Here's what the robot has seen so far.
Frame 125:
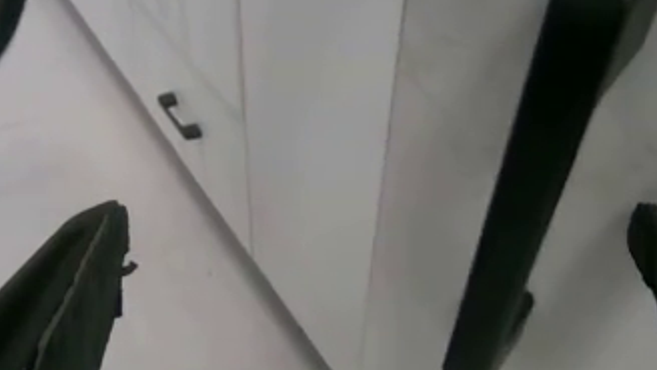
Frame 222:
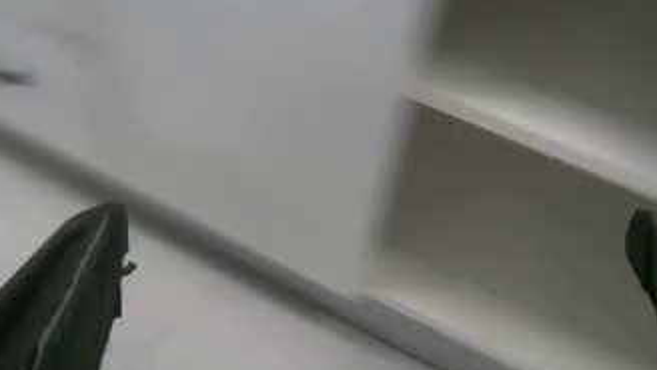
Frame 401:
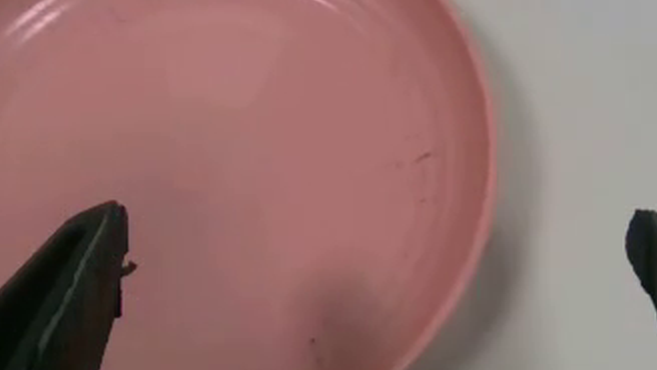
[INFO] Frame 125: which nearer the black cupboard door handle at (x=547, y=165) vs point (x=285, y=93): black cupboard door handle at (x=547, y=165)
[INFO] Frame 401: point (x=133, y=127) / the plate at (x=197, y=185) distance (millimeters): 31
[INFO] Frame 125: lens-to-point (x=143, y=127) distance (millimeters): 1181
